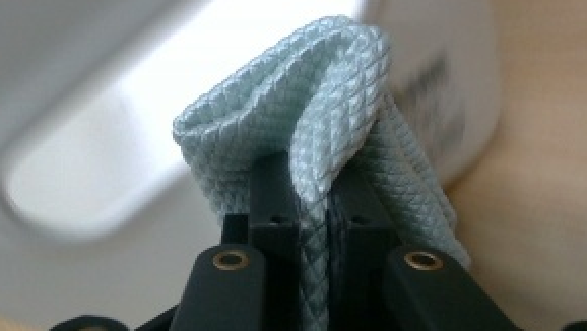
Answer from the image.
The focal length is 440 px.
From the viewpoint of this shot, is the cloth near (x=315, y=90) under 200 mm away?
(a) No
(b) Yes
=> b
Checking: how far is the surface at (x=445, y=303) from my camera right now?
(a) 62 mm
(b) 115 mm
(c) 34 mm
(d) 18 mm
=> a
Ranking the surface at (x=571, y=195) and the surface at (x=340, y=43) by distance from the camera, which comes out farther?
(a) the surface at (x=340, y=43)
(b) the surface at (x=571, y=195)
=> b
Tell me by how much the surface at (x=535, y=265) is farther from the camera than the surface at (x=281, y=116).
(a) 36 mm
(b) 77 mm
=> a
Could you check if the surface at (x=291, y=291) is closer to the camera than 30 mm?
(a) Yes
(b) No
=> b
How far is the cloth near (x=315, y=90) located from the surface at (x=281, y=116)?
=> 10 mm.
